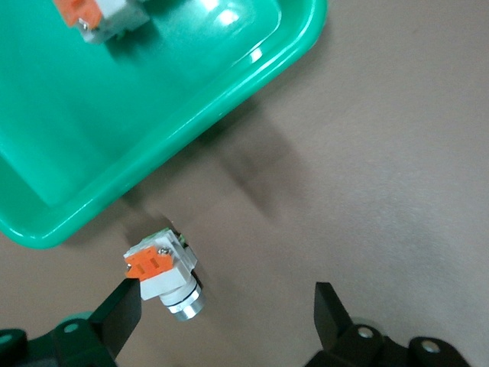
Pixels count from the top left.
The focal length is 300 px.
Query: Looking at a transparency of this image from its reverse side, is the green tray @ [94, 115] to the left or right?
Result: right
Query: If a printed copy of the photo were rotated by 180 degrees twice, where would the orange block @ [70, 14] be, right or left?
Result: left
